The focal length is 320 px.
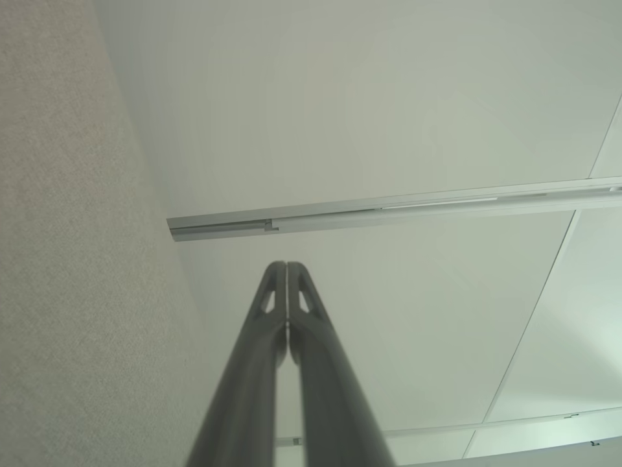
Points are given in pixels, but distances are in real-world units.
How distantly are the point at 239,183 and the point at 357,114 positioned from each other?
25.5 centimetres

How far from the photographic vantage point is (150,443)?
29.2cm

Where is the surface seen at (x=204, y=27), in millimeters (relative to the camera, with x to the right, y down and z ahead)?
(-169, -328, 485)

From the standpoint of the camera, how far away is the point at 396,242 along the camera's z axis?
2.331 feet

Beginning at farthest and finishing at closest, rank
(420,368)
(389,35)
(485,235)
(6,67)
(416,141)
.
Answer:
(420,368) → (485,235) → (416,141) → (389,35) → (6,67)

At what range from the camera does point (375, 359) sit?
0.932 meters

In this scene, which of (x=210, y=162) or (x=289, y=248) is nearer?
(x=210, y=162)

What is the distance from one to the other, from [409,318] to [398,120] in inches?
20.07

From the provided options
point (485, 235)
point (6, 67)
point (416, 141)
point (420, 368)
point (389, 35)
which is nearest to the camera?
point (6, 67)

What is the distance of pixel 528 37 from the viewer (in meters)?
0.488

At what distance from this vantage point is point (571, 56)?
502 millimetres

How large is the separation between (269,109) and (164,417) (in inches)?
18.65

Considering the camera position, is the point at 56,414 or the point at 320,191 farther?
the point at 320,191

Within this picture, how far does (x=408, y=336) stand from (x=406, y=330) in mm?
28

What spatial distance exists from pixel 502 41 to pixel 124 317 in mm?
628

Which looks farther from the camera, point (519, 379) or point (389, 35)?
point (519, 379)

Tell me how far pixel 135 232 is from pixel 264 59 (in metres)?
0.366

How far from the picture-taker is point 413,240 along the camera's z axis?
0.709m

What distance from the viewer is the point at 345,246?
2.339 ft

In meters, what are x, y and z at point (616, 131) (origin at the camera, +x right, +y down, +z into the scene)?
(0.544, -0.181, 0.573)

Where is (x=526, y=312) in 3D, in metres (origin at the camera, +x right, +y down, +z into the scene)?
(0.549, 0.201, 0.846)

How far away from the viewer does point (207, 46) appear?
1.640 ft

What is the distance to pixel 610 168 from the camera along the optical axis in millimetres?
615
